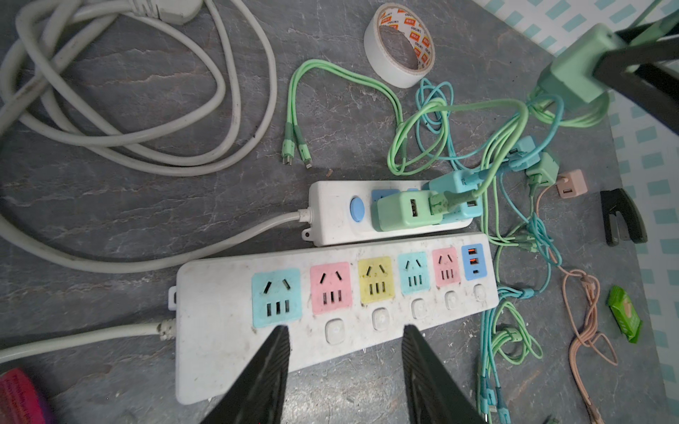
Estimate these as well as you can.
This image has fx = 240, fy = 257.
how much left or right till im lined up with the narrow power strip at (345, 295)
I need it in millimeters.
Right: 2 mm
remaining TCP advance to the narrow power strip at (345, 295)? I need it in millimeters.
~76 mm
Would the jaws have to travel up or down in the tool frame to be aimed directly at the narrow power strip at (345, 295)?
Down
